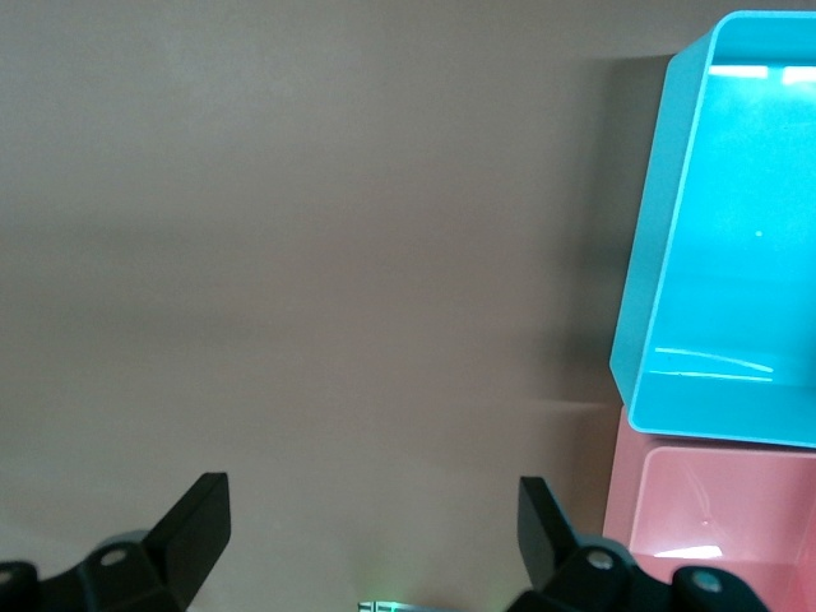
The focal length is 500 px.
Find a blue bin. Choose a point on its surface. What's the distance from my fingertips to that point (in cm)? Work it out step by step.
Where the fingertips would meet: pixel (378, 487), depth ≈ 16.4 cm
Blue bin: pixel (715, 349), depth ≈ 49.8 cm
Forward = object depth - fingertip depth = 49.8 - 16.4 = 33.4 cm
Right of the fingertips ≈ 32.1 cm
Down from the fingertips ≈ -1.7 cm
Total distance = √(forward² + right² + down²) = √(33.4² + 32.1² + (-1.7)²) = 46.4 cm
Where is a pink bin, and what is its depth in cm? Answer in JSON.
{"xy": [729, 506], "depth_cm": 55.4}
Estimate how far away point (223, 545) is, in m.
0.14
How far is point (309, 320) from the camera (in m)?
0.53
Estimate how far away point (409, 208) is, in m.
0.48
